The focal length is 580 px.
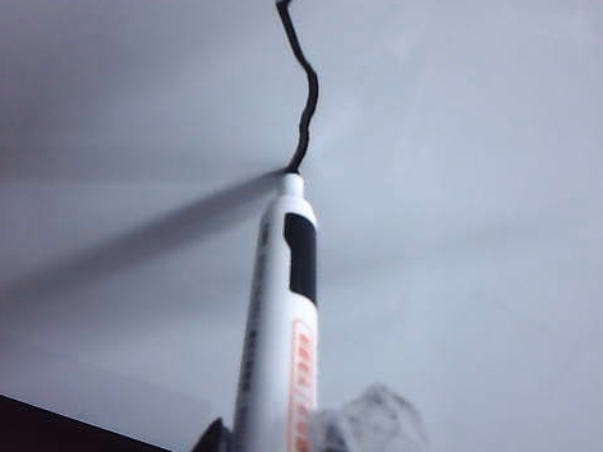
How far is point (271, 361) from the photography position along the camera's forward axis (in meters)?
0.11

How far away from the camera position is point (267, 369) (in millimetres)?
112

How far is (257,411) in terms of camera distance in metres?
0.10

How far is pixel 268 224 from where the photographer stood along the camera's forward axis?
153mm
